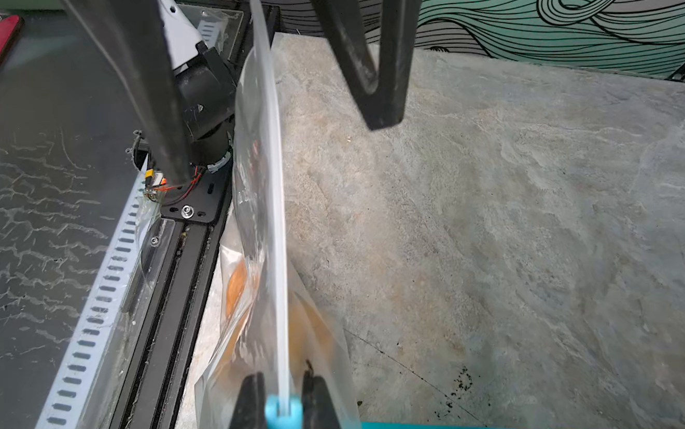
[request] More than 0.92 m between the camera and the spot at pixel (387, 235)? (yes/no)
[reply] no
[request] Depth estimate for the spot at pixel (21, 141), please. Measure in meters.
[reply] 0.429 m
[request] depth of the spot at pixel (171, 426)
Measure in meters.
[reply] 0.333 m
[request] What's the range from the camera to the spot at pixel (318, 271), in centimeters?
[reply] 42.3 cm
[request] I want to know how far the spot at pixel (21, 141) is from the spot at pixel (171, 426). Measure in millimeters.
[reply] 420 mm
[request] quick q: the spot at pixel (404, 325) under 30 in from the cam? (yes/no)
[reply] yes
